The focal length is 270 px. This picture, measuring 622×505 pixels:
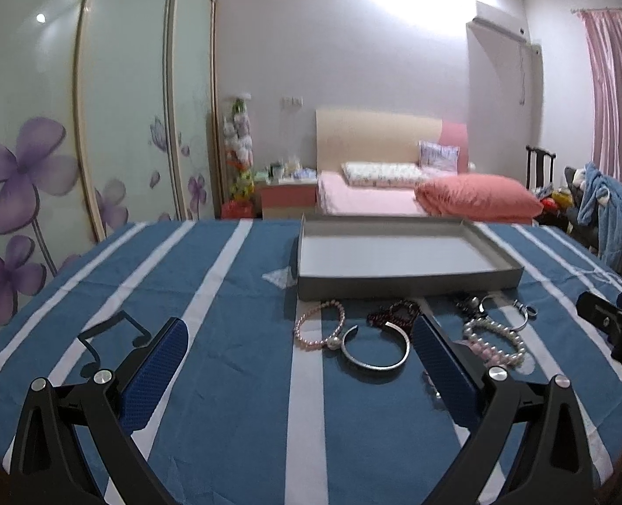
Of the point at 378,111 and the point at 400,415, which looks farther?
the point at 378,111

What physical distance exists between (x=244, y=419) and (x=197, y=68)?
2.197 metres

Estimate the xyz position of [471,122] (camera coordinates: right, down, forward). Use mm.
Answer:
(1619, -1272, 2123)

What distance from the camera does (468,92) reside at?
6.522 feet

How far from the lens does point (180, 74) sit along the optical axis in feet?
4.317

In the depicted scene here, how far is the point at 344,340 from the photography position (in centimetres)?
25.2

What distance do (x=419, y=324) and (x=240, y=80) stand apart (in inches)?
97.01

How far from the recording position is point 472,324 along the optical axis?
256 millimetres

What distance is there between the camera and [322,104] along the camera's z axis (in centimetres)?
207.3

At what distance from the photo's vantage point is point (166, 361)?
3.30 inches

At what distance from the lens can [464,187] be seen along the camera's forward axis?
1243 millimetres

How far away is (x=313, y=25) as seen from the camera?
173.2 centimetres

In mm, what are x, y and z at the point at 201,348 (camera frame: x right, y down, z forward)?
(-107, 96, 240)

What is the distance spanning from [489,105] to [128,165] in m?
3.100

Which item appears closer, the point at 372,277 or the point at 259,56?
the point at 372,277

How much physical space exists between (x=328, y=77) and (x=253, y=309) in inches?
90.26

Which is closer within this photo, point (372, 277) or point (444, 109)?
point (372, 277)
